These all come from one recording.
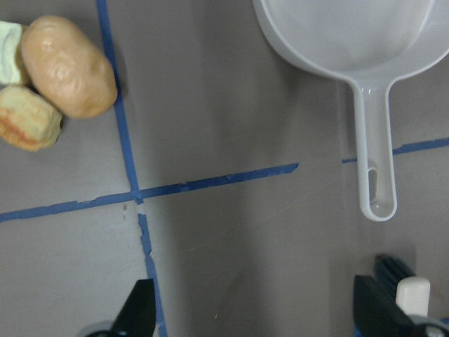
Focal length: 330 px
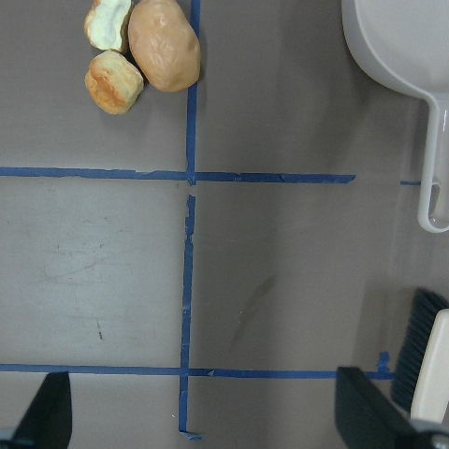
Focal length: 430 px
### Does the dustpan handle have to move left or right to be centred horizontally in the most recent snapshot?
left

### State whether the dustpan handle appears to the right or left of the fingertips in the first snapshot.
right

